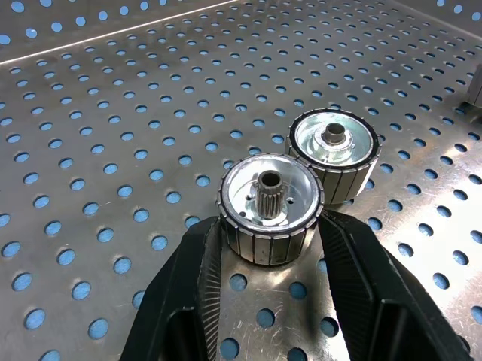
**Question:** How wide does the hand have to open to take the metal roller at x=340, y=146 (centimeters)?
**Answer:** 3.9 centimeters

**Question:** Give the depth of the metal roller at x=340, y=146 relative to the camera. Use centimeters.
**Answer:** 11.5 centimeters

